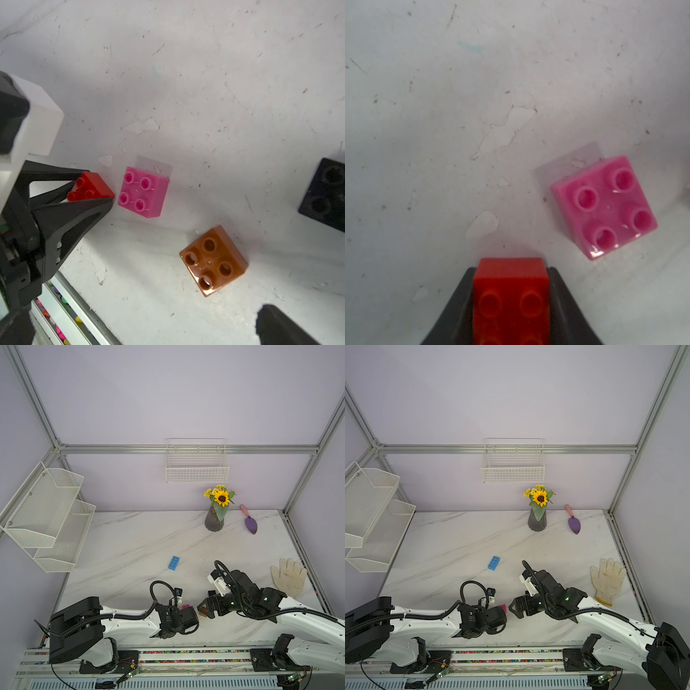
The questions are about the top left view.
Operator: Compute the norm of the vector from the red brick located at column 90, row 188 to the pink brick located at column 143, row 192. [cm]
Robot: 5.3 cm
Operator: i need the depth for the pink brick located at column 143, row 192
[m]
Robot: 0.191 m
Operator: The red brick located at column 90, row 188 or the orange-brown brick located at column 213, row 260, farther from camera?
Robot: the red brick
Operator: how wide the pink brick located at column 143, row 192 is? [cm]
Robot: 3.6 cm
